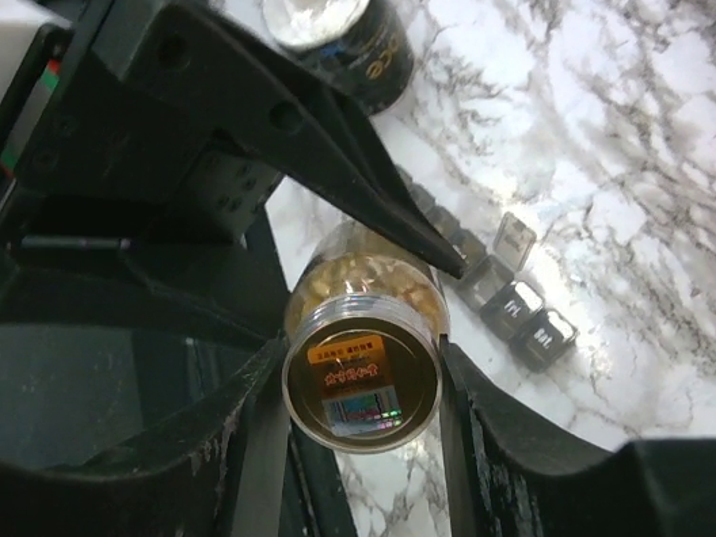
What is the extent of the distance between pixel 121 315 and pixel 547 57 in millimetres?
406

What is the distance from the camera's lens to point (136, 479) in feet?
0.192

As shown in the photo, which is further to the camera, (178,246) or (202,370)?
(202,370)

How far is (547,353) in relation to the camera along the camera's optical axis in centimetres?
33.7

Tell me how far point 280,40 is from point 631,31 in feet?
0.917

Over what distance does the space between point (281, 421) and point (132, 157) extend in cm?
8.4

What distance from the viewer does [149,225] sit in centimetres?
18.0

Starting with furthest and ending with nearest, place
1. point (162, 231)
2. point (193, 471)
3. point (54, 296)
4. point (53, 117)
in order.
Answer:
point (162, 231)
point (54, 296)
point (53, 117)
point (193, 471)

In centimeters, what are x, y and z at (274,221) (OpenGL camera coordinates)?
(-7.4, 4.2, -48.5)

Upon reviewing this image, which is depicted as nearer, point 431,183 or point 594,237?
point 594,237

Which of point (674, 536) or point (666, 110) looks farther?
point (666, 110)

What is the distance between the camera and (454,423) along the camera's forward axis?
0.378ft

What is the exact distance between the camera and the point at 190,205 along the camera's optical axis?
0.613ft

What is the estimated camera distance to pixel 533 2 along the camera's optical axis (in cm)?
46.3

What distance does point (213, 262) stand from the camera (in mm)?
200

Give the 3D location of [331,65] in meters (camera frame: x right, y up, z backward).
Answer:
(-0.020, 0.157, -0.418)

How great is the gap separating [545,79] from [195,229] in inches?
13.67

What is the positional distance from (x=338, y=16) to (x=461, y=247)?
191 mm

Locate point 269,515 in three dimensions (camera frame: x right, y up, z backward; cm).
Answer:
(-1.9, -5.3, -11.3)

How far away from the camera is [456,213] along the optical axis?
422 mm

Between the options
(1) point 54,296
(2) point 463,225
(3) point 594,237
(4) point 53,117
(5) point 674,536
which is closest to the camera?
(5) point 674,536

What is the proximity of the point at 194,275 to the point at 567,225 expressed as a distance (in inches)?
11.54

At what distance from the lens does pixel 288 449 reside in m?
0.410
